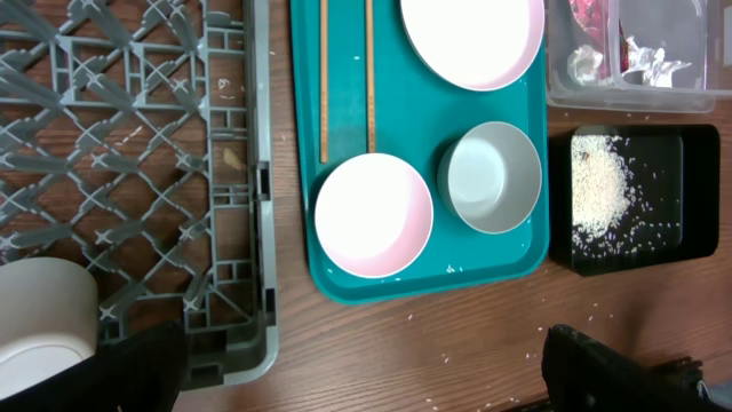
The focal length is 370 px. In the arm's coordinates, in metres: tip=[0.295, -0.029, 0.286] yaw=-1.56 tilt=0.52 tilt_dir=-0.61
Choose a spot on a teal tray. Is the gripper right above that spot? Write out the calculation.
Teal tray: at (428, 110)
Spot straight below the gripper: (273, 229)
Error right in the image ≈ 0.169 m
Error up in the image ≈ 0.131 m
Image right, in the arm's axes = (cos(yaw), sin(yaw)) = (cos(-1.56), sin(-1.56)) = (0.011, -1.000)
Image up, in the arm's axes = (-sin(yaw), cos(yaw)) = (1.000, 0.011)
Move = error right * image right + error up * image up = 0.169 * (0.011, -1.000) + 0.131 * (1.000, 0.011) = (0.133, -0.168) m
Goal = tip + move = (0.295, -0.029) + (0.133, -0.168) = (0.428, -0.197) m
Distance to move = sqrt(0.133^2 + (-0.168)^2) = 0.214 m
Lined up (within 0.02 m)? 0.214 >= 0.02, so no
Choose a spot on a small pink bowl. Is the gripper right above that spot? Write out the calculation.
Small pink bowl: at (374, 213)
Spot straight below the gripper: (273, 229)
Error right in the image ≈ 0.101 m
Error up in the image ≈ 0.017 m
Image right, in the arm's axes = (cos(yaw), sin(yaw)) = (cos(-1.56), sin(-1.56)) = (0.011, -1.000)
Image up, in the arm's axes = (-sin(yaw), cos(yaw)) = (1.000, 0.011)
Move = error right * image right + error up * image up = 0.101 * (0.011, -1.000) + 0.017 * (1.000, 0.011) = (0.018, -0.101) m
Goal = tip + move = (0.295, -0.029) + (0.018, -0.101) = (0.313, -0.130) m
Distance to move = sqrt(0.018^2 + (-0.101)^2) = 0.103 m
Lined up (within 0.02 m)? 0.103 >= 0.02, so no
